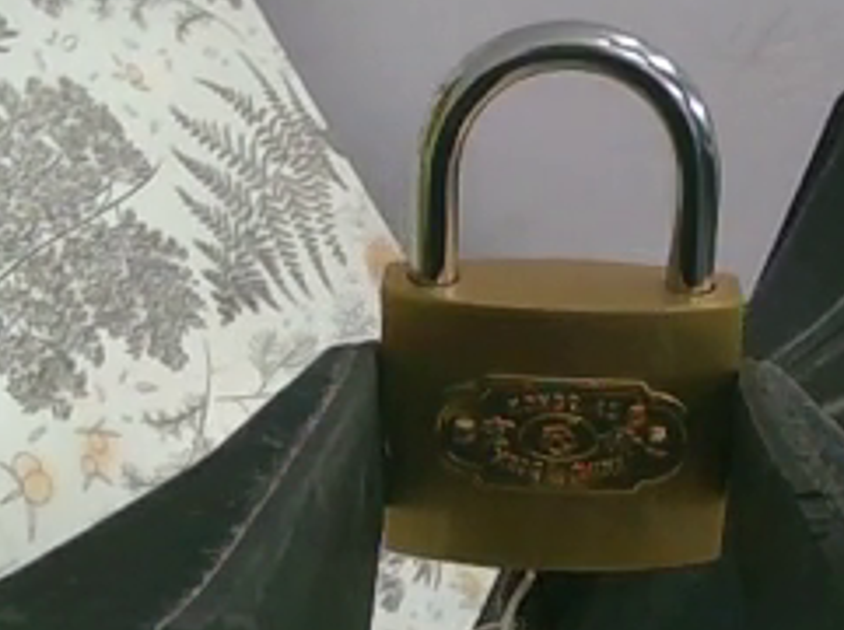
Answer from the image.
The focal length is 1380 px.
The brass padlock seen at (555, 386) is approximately four centimetres in width.
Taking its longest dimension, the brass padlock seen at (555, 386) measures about six centimetres.
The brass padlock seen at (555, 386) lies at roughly fourteen centimetres from the camera.
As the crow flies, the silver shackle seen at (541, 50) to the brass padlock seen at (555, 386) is three centimetres.
